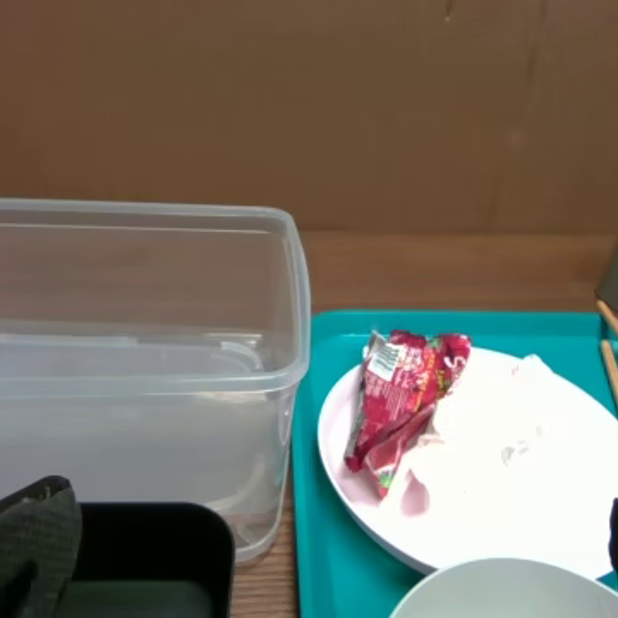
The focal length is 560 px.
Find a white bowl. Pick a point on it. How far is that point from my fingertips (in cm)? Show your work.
Where the fingertips would meet: pixel (342, 508), depth ≈ 9.5 cm
White bowl: pixel (493, 586), depth ≈ 21.8 cm
Forward = object depth - fingertip depth = 21.8 - 9.5 = 12.3 cm
Right of the fingertips ≈ 5.8 cm
Down from the fingertips ≈ 7.4 cm
Total distance = sqrt(forward^2 + right^2 + down^2) = sqrt(12.3^2 + 5.8^2 + 7.4^2) = 15.5 cm
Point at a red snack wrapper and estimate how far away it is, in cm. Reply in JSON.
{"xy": [412, 366], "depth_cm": 35.5}
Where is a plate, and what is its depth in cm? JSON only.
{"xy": [589, 462], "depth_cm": 33.0}
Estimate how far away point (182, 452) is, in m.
0.23
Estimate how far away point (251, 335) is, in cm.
40.3
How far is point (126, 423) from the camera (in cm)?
21.8
